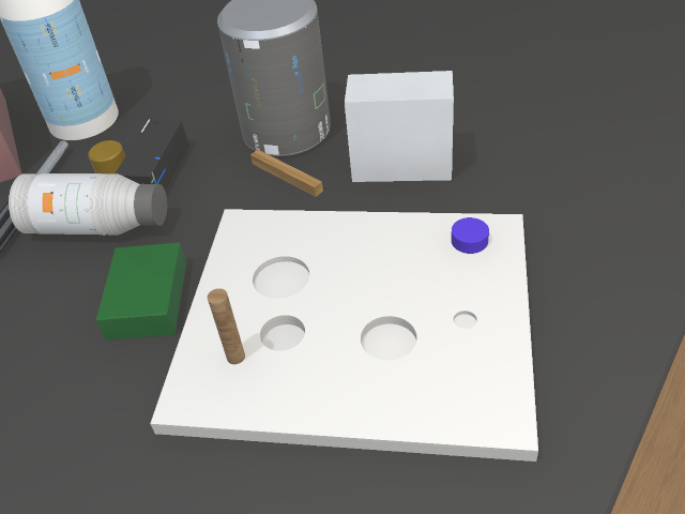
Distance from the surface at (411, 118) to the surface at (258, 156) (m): 0.13 m
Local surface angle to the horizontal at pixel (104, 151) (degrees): 0 deg
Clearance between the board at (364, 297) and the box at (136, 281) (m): 0.01 m
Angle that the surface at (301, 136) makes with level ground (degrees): 90 deg
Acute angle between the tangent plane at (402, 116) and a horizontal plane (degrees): 90 deg
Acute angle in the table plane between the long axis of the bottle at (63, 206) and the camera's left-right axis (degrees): 6 deg
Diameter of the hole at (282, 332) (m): 0.03 m
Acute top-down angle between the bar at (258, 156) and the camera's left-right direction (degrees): 41 deg
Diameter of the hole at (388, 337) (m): 0.03 m
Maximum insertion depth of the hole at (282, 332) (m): 0.01 m
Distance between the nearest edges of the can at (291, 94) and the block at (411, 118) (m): 0.03 m
